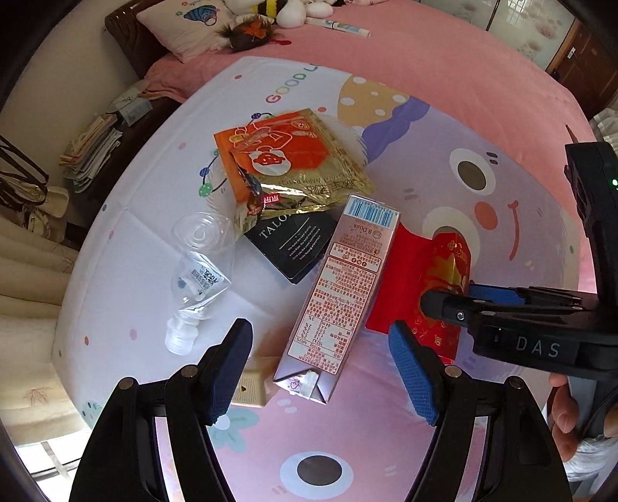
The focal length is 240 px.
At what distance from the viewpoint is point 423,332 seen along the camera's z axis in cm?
16.3

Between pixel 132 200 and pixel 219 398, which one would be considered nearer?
pixel 219 398

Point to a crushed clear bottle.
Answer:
(197, 270)

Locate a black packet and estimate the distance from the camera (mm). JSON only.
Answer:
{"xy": [293, 243], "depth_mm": 196}

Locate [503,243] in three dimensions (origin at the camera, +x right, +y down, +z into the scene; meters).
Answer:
(0.199, -0.023, 0.202)

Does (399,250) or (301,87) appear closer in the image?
(399,250)

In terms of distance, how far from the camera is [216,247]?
0.17 m

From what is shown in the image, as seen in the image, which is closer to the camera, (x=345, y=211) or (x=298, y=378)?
(x=298, y=378)

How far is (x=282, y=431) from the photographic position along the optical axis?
0.17 m

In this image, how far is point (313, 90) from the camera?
25.9cm

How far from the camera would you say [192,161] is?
0.786 feet

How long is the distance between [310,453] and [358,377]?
88 millimetres

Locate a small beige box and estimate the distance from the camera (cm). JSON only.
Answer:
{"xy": [249, 388], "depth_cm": 12.7}

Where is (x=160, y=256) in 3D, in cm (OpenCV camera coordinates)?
(-16.9, -0.9, 21.4)

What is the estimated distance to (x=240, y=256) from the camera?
209 mm

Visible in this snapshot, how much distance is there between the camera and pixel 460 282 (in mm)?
153

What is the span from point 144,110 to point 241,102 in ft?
2.08

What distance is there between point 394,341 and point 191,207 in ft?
0.76

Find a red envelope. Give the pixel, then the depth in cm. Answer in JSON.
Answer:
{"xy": [409, 285], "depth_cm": 18.1}

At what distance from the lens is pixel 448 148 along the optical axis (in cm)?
23.1

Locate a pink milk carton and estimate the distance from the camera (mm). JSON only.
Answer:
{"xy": [340, 293], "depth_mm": 145}

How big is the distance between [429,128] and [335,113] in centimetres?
11.9
